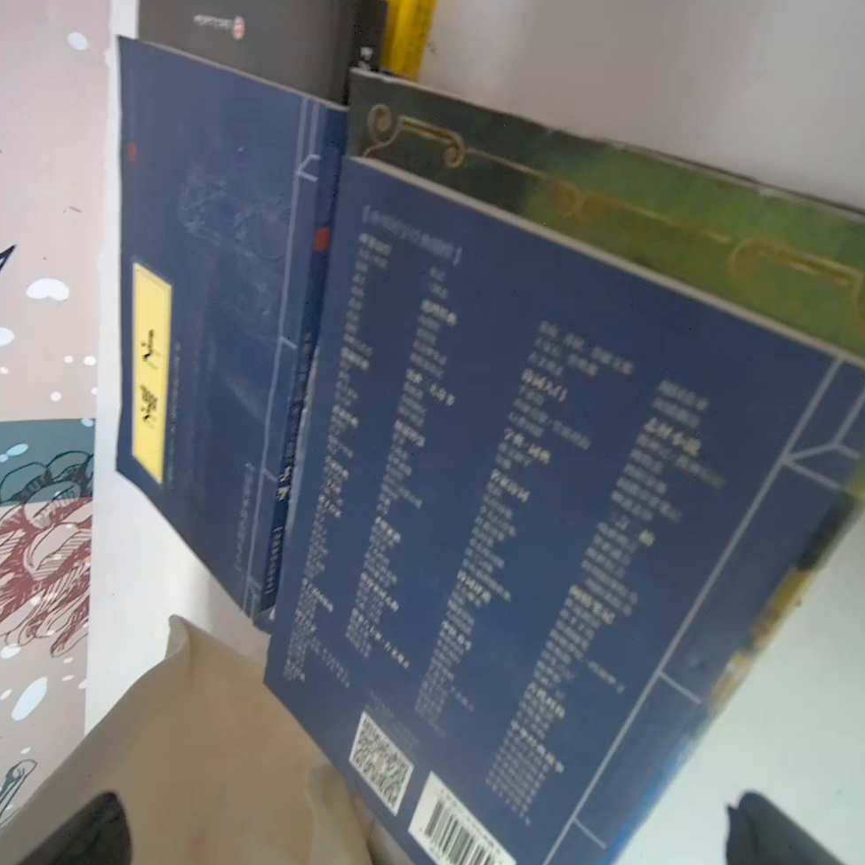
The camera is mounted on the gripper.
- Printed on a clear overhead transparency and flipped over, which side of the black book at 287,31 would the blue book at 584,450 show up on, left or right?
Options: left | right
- left
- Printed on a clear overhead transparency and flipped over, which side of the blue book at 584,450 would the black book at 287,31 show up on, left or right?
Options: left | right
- right
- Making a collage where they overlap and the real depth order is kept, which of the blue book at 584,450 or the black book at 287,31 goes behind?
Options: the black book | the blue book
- the black book
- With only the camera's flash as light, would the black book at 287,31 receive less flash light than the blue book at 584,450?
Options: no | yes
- yes
